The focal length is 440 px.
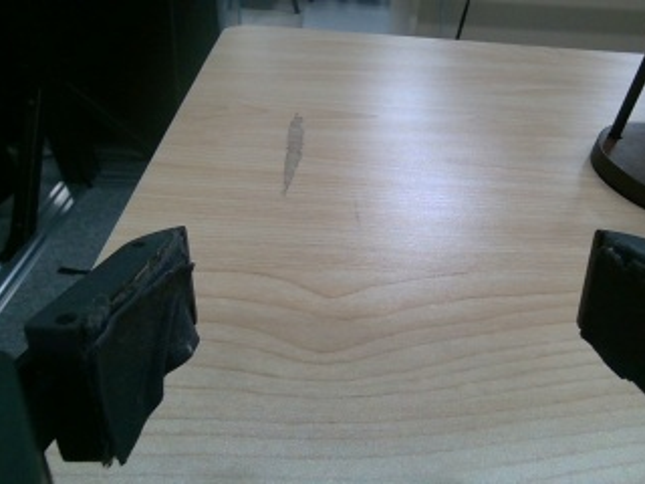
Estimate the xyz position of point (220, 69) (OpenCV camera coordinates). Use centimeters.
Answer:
(-7.6, -13.0, 33.0)

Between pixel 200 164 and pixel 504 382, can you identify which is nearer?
pixel 504 382

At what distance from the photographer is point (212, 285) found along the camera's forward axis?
0.541ft

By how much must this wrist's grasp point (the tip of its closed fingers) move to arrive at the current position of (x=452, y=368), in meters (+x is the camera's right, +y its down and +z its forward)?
(0.027, 0.035, 0.030)

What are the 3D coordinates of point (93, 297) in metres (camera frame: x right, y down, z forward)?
(-0.035, 0.008, 0.068)

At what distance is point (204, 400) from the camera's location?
0.426 feet

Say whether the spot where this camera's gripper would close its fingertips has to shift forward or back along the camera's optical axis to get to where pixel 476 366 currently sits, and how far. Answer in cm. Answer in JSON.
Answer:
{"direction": "forward", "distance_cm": 3.1}

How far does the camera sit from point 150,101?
48.69 inches

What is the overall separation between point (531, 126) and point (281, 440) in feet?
0.871

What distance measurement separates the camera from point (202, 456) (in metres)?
0.117

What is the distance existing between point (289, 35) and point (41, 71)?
0.969 meters

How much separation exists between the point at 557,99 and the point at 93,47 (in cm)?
118.2

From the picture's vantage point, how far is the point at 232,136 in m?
0.254

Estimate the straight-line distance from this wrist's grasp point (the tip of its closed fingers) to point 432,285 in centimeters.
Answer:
6.6

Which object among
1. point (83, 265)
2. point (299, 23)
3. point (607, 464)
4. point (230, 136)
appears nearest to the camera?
point (607, 464)

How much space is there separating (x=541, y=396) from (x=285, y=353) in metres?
0.083

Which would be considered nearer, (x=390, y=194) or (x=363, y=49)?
(x=390, y=194)

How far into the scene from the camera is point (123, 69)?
1.174 metres

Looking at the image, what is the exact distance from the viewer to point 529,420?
129 millimetres

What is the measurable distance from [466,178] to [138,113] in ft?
4.068

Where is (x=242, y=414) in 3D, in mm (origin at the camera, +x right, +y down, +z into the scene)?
(-23, 50, 127)

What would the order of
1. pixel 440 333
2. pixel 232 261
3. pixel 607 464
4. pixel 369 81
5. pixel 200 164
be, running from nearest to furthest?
pixel 607 464
pixel 440 333
pixel 232 261
pixel 200 164
pixel 369 81

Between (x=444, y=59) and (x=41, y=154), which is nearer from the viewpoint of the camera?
(x=444, y=59)

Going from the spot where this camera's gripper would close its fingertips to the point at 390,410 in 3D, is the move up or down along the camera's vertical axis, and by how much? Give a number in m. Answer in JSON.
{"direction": "down", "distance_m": 0.044}

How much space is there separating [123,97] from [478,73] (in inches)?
44.53

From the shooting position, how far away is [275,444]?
0.396ft

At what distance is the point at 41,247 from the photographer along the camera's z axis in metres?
1.185
